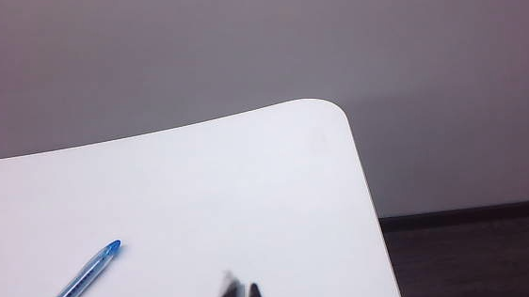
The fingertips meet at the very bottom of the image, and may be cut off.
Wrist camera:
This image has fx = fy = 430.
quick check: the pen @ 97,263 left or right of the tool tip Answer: Left.
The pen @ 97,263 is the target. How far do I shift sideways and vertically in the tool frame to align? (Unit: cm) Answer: Left 14.4 centimetres and down 19.3 centimetres.
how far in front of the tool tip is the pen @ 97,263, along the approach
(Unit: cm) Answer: 17.1 centimetres.
